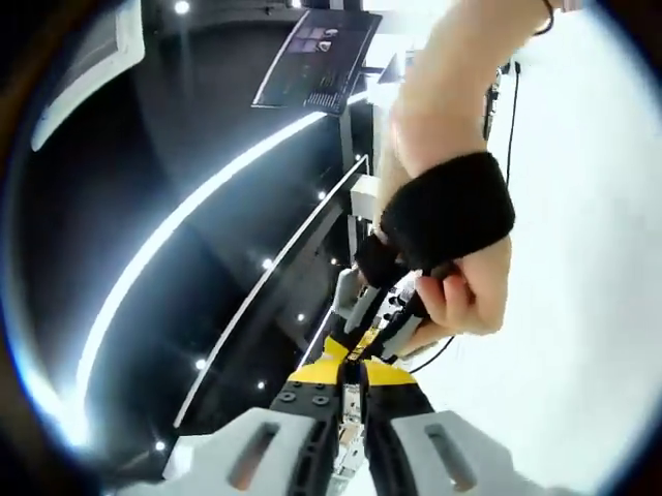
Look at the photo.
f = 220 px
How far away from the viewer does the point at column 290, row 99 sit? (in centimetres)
Roughly 60.9 centimetres from the viewpoint.

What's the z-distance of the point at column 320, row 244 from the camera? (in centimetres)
Roughly 446.0 centimetres.

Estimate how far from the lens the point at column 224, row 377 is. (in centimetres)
Estimated at 267.8 centimetres.

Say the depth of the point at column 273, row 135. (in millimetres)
Estimated at 1938 millimetres.

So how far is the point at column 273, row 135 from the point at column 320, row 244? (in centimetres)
Straight line: 273.2 centimetres.

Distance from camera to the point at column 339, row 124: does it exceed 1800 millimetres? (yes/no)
Yes.

